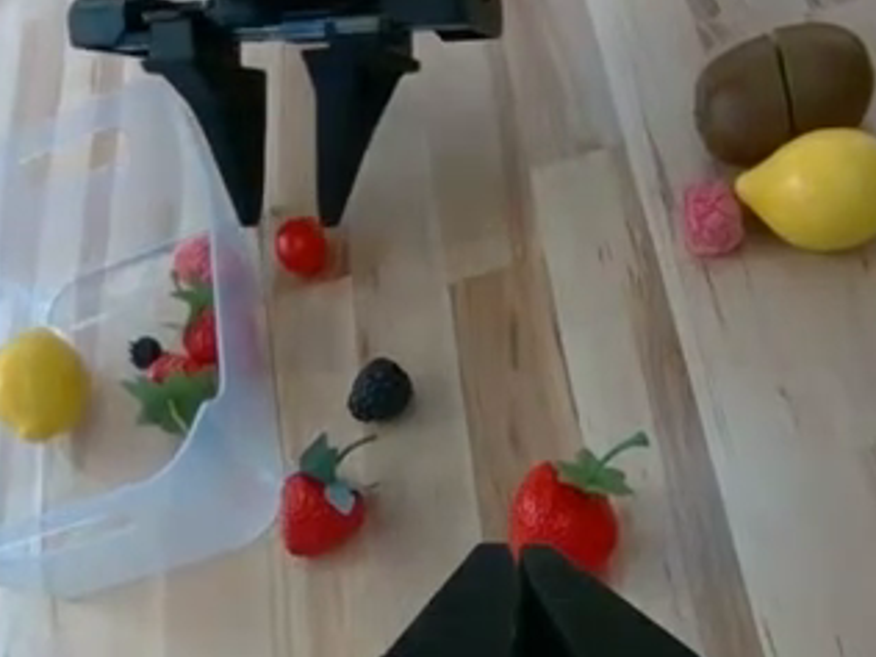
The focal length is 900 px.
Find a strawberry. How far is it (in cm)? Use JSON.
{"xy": [561, 514], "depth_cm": 29.4}
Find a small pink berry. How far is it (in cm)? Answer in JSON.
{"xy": [708, 200], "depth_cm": 34.2}
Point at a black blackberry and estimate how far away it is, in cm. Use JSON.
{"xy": [381, 395], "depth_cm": 35.0}
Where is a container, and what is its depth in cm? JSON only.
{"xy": [48, 220], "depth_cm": 47.5}
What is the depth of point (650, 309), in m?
0.347
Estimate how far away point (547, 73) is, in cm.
41.5
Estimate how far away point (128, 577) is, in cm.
36.4
